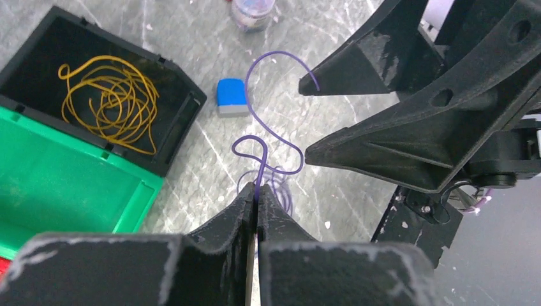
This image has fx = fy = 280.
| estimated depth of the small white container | 39.7 centimetres |
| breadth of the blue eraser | 3.9 centimetres |
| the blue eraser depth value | 38.4 centimetres |
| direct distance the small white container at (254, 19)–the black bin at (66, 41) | 23.6 centimetres |
